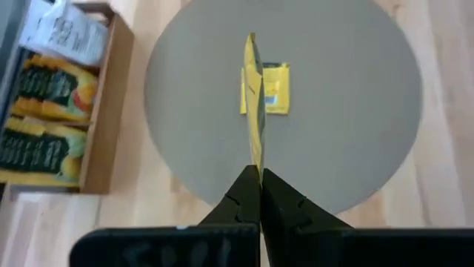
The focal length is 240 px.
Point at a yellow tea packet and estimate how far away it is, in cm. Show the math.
Location: (41, 145)
Opposite edges: (36, 186), (45, 122)
Apparent size = sqrt((45 - 36)^2 + (186 - 122)^2) = 65 px
Actual size: about 6.9 cm
Distance = focal length * actual size / apparent size = 240 * 6.9 / 65 = 25.5 cm
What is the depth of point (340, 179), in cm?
29.4
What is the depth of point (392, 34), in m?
0.34
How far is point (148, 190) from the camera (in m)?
0.31
